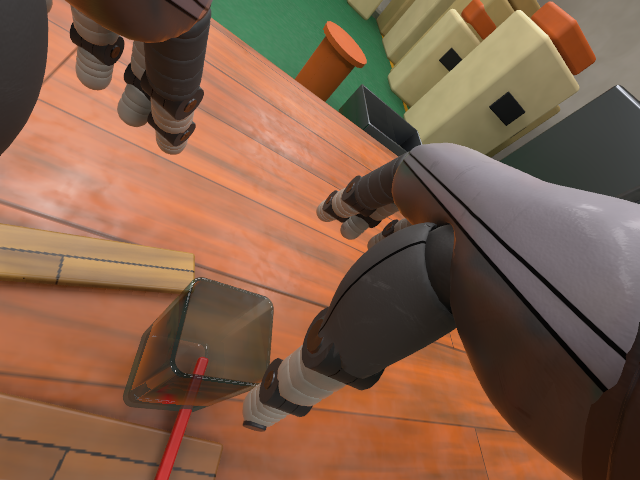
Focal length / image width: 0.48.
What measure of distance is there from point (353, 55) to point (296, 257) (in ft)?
7.909

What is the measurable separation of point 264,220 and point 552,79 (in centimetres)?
395.5

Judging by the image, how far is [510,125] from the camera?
11.827 feet

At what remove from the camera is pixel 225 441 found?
12.16 inches

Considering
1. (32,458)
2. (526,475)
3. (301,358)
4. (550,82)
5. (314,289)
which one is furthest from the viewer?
(550,82)

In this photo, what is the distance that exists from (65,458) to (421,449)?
0.431m

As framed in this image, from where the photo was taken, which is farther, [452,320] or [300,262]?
[300,262]

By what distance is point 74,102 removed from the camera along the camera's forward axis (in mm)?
382

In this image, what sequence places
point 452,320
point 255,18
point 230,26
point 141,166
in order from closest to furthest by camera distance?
1. point 452,320
2. point 141,166
3. point 230,26
4. point 255,18

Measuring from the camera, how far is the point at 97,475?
236 millimetres

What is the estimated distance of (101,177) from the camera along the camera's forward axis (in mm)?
359

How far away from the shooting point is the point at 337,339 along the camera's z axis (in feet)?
0.300

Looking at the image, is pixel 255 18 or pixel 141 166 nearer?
pixel 141 166

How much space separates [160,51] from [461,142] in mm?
4219

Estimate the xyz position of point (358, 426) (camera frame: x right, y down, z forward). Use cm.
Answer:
(5.0, 24.3, 41.4)

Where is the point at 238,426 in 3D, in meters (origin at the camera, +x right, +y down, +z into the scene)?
(-0.083, 0.189, 0.323)

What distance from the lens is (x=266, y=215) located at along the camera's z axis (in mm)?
495

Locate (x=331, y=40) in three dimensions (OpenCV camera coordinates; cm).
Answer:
(8.4, -146.2, 233.0)

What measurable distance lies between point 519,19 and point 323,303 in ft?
13.411

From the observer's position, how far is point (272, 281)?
1.444ft

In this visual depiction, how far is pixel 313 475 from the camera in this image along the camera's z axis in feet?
1.137

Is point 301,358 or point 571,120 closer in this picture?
point 301,358

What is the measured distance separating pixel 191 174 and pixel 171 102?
0.351 metres
